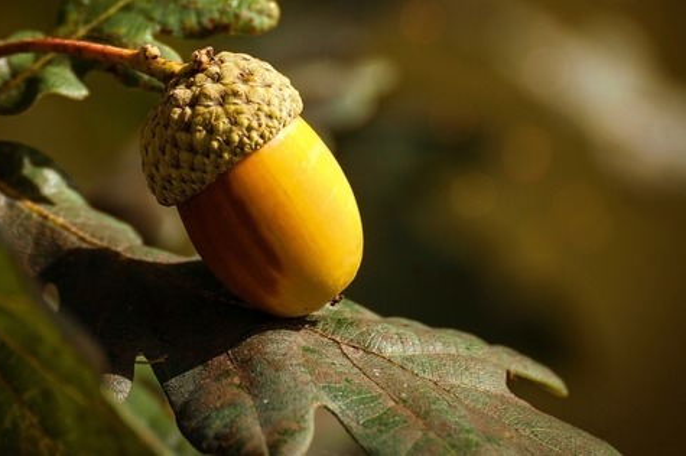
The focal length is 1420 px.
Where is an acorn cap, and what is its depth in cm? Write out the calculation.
Position in the image: (213, 121)
Endpoints: (146, 179), (273, 68)
Size in the image = √((273 - 146)² + (179 - 68)²) = 169 px
Actual size ≈ 1.7 cm
Depth = focal length × actual size / size in the image = 1420 × 1.7 / 169 = 14.3 cm
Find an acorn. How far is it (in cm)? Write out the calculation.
Position in the image: (253, 183)
Endpoints: (184, 65), (322, 305)
Size in the image = √((322 - 184)² + (305 - 65)²) = 277 px
Actual size ≈ 2.8 cm
Depth = focal length × actual size / size in the image = 1420 × 2.8 / 277 = 14.4 cm
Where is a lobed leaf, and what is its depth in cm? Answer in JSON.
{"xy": [244, 345], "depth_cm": 13.9}
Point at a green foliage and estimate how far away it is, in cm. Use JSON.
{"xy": [168, 2], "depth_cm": 16.6}
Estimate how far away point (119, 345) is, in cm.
14.1
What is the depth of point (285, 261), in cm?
14.0
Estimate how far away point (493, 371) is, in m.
0.142
